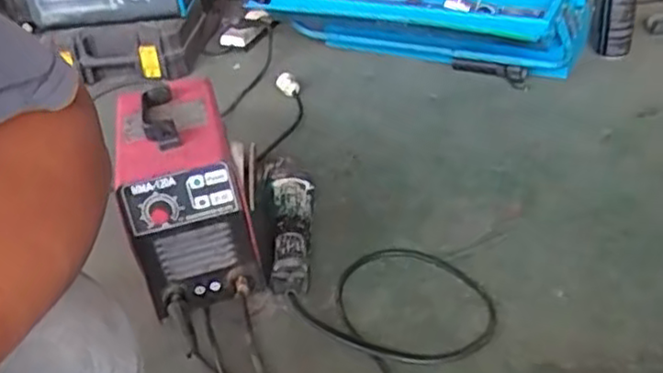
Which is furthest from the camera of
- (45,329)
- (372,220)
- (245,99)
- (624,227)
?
(245,99)

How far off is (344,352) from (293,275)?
0.119 metres

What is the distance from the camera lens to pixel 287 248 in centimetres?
87.2

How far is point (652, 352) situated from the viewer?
0.741 m

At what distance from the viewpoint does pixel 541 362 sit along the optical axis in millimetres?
759

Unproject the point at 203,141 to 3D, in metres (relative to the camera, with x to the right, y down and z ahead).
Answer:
(-0.150, -0.053, 0.815)

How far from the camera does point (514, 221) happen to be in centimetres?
94.9

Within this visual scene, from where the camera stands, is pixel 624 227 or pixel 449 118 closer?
pixel 624 227

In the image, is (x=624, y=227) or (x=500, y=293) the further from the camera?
(x=624, y=227)

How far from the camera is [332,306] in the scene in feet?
2.797

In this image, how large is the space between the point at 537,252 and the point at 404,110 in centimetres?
51.0

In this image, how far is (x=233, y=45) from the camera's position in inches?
62.06

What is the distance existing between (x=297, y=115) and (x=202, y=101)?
42.7cm

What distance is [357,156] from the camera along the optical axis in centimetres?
114.2

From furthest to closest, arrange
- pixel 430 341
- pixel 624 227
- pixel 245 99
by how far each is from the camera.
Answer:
pixel 245 99 > pixel 624 227 > pixel 430 341

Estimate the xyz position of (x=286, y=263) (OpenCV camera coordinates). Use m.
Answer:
(-0.054, 0.093, 0.846)

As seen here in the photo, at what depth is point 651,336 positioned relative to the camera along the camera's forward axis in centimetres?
75.3

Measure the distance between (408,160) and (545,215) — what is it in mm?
250

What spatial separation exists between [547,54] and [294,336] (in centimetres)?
67.6

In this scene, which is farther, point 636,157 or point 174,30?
point 174,30

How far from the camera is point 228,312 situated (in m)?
0.895

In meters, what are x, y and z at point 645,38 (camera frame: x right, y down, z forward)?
(0.633, -0.299, 1.407)

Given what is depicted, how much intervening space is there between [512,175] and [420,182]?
0.144 metres
